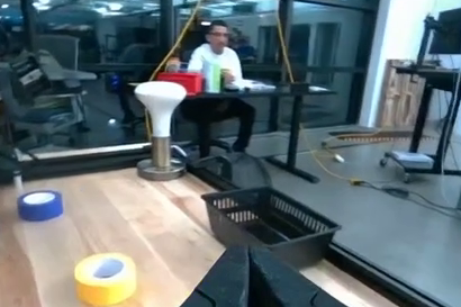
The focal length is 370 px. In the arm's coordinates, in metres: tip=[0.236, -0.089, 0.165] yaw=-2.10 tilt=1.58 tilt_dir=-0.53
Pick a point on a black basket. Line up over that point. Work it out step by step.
Black basket: pixel (258, 217)
Where the gripper would land: below the image
Error right in the image ≈ 0.054 m
Error up in the image ≈ 0.400 m
Image right, in the arm's axes = (cos(yaw), sin(yaw)) = (cos(-2.10), sin(-2.10)) = (-0.505, -0.863)
Image up, in the arm's axes = (-sin(yaw), cos(yaw)) = (0.863, -0.505)
Move = error right × image right + error up × image up = 0.054 × (-0.505, -0.863) + 0.400 × (0.863, -0.505) = (0.318, -0.249) m
New position = tip + move = (0.236, -0.089) + (0.318, -0.249) = (0.554, -0.338) m
Length of the move = √(0.318² + (-0.249)²) = 0.404 m
Lined up to begin with (within 0.02 m)? 0.404 ≥ 0.02, so no
